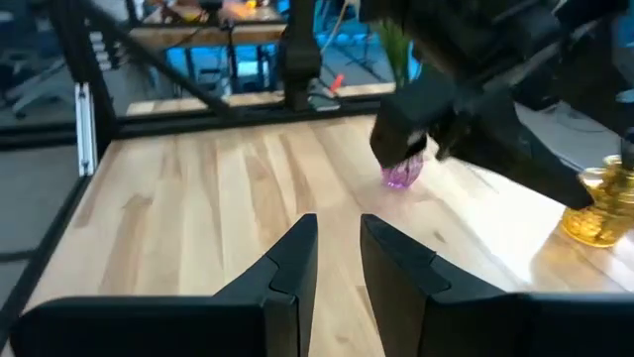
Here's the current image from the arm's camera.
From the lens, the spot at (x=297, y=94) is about 649 millimeters away.
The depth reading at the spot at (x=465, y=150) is 200 millimeters.
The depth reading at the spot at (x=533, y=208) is 448 millimeters.
